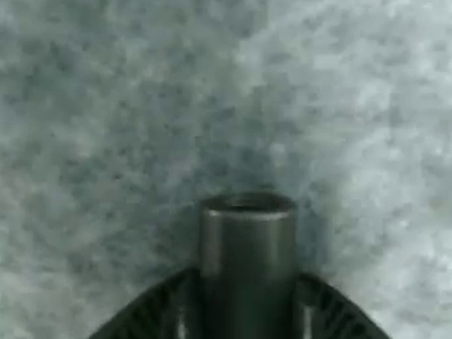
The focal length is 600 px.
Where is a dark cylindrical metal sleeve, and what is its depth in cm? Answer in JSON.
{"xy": [247, 245], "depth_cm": 10.2}
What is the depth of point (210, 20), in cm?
10.7
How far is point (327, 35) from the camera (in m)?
0.106
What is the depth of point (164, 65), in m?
0.109
